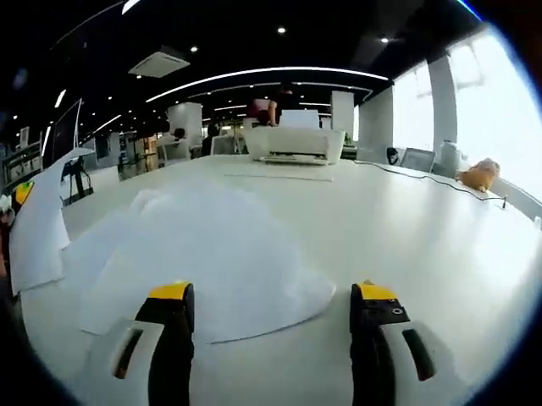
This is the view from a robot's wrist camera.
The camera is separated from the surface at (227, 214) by 10 inches.
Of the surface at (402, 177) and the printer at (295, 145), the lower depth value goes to the surface at (402, 177).
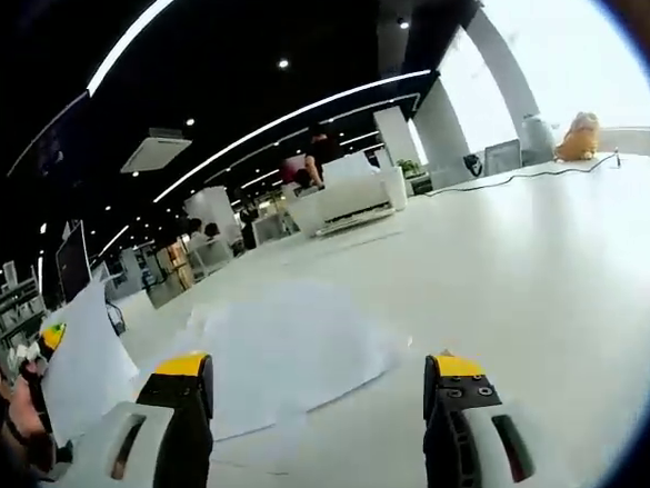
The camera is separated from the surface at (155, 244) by 169 inches.
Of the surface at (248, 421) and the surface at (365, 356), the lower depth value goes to the surface at (248, 421).
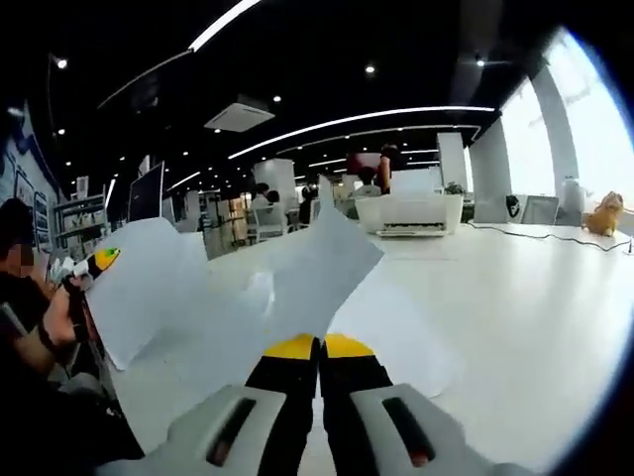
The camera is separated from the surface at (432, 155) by 199 inches.
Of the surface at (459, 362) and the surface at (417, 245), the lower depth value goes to the surface at (459, 362).
